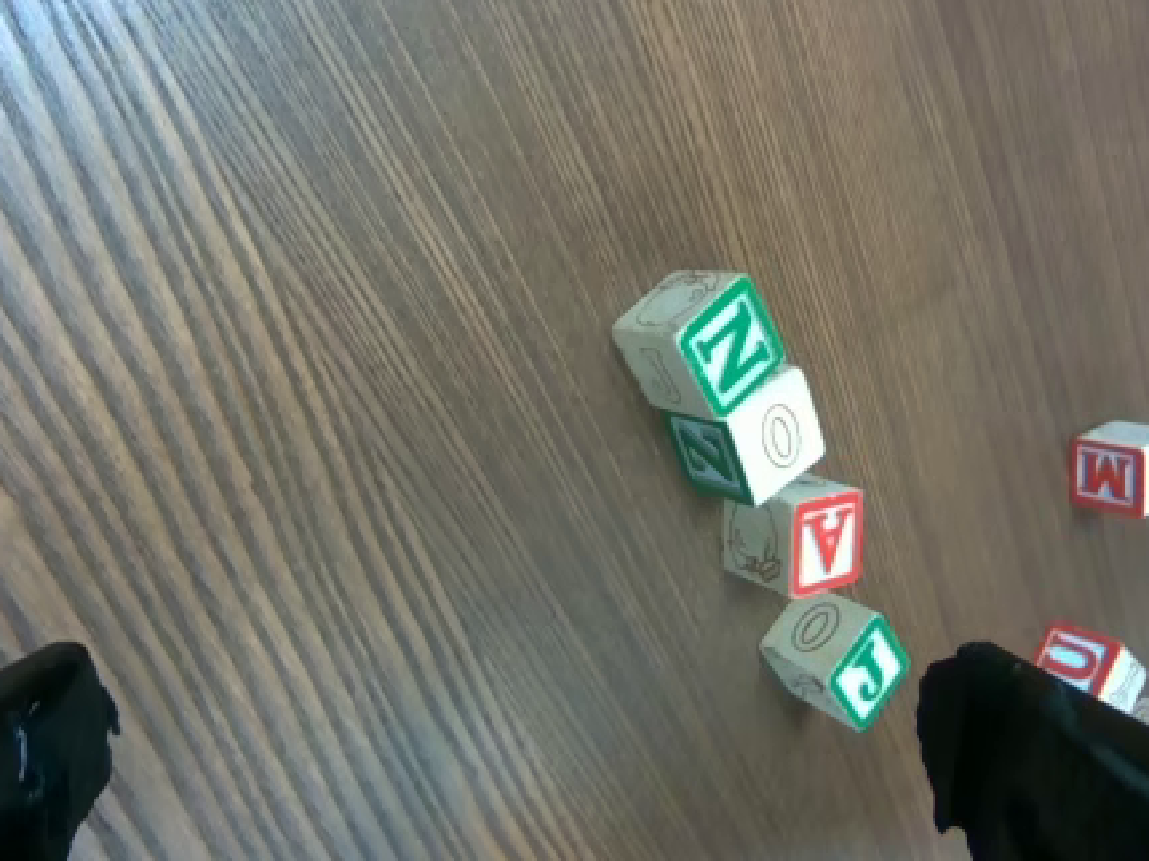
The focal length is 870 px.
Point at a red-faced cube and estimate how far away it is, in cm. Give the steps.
Pixel: (797, 536)
Edge pixels: (725, 536), (861, 536)
Span in pixels = 861 - 725 = 136 px
True span: about 4.1 cm
Depth = focal length * true span / span in pixels = 870 * 4.1 / 136 = 26.2 cm
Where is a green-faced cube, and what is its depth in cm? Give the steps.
Pixel: (744, 455)
Edge pixels: (685, 469), (817, 416)
Span in pixels = sqrt((817 - 685)^2 + (469 - 416)^2) = 142 px
True span: about 4.1 cm
Depth = focal length * true span / span in pixels = 870 * 4.1 / 142 = 25.1 cm
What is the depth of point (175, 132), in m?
0.187
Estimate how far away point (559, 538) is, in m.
0.249
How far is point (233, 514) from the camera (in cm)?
20.3
